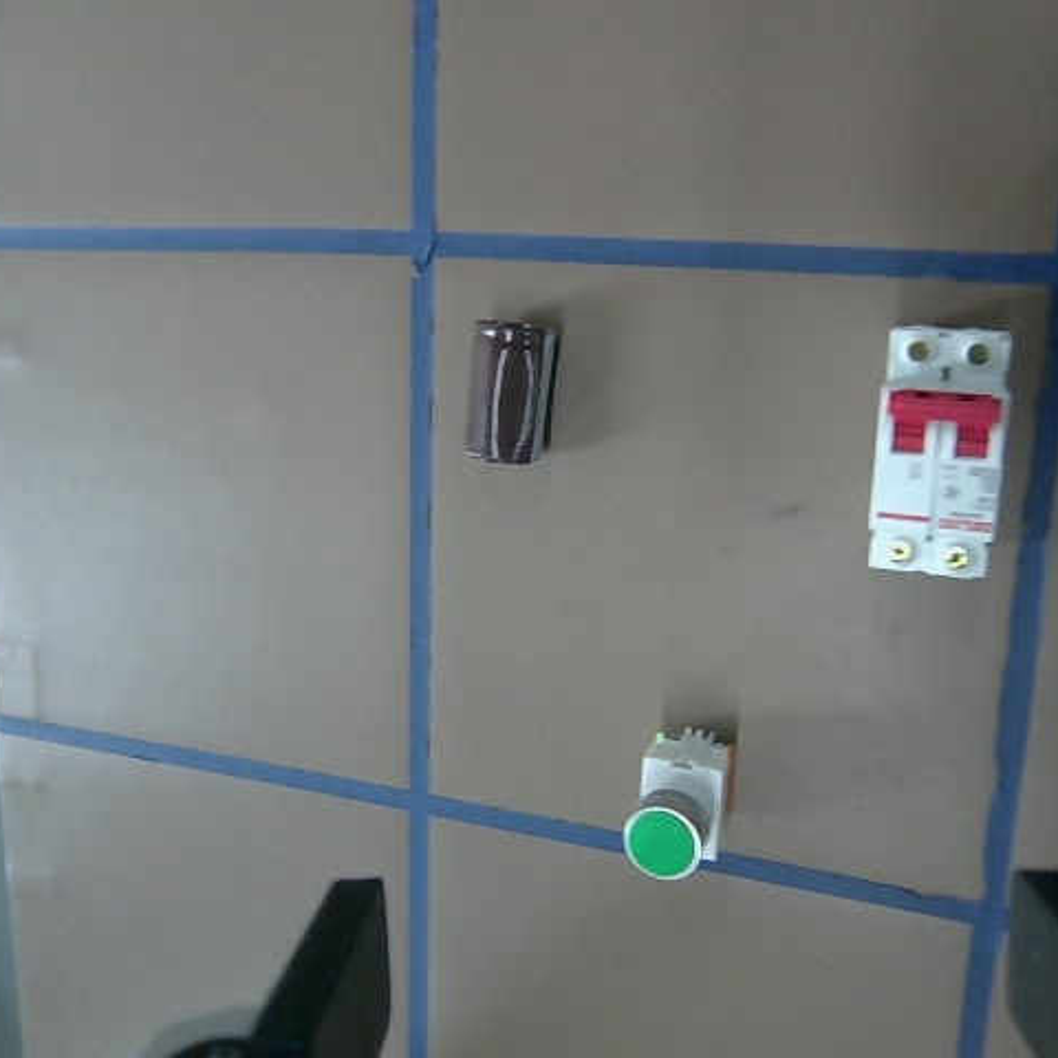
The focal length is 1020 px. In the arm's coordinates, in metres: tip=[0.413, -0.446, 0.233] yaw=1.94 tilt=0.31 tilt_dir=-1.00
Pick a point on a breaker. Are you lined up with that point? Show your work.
Breaker: at (944, 406)
Going straight down, the gripper lands at: (833, 583)
Error right in the image ≈ 0.036 m
Error up in the image ≈ 0.070 m
Image right, in the arm's axes = (cos(yaw), sin(yaw)) = (cos(1.94), sin(1.94)) = (-0.361, 0.933)
Image up, in the arm's axes = (-sin(yaw), cos(yaw)) = (-0.933, -0.361)
Move = error right × image right + error up × image up = 0.036 × (-0.361, 0.933) + 0.070 × (-0.933, -0.361) = (-0.078, 0.008) m
New position = tip + move = (0.413, -0.446) + (-0.078, 0.008) = (0.335, -0.438) m
Distance to move = √((-0.078)² + 0.008²) = 0.078 m
Lined up (within 0.02 m)? 0.078 ≥ 0.02, so no
